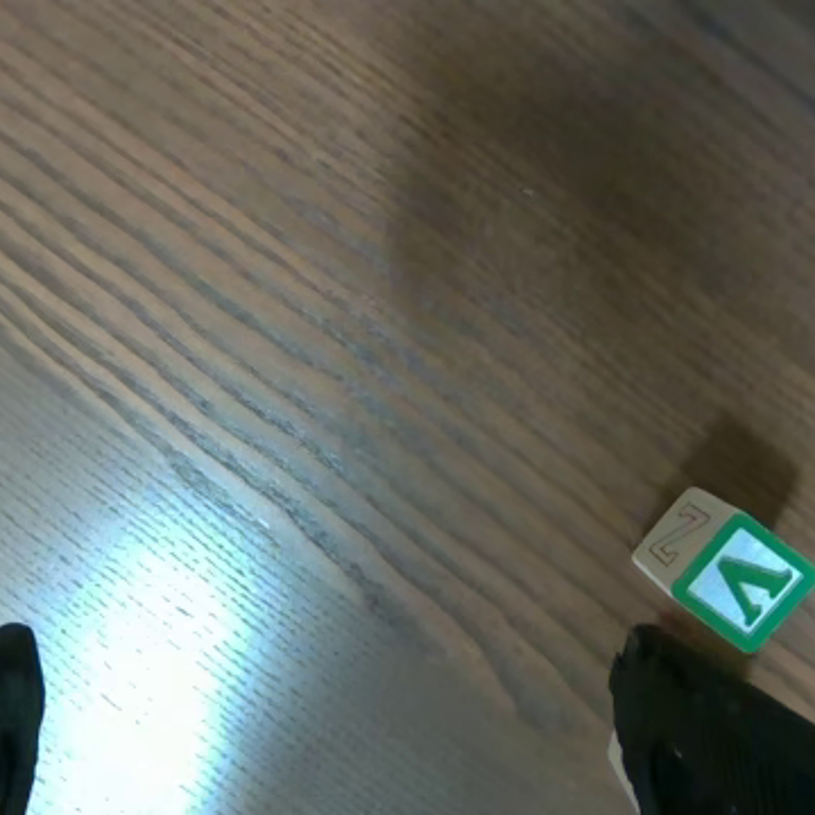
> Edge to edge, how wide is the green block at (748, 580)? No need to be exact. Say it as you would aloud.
three centimetres
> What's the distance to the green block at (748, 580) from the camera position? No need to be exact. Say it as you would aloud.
twenty centimetres
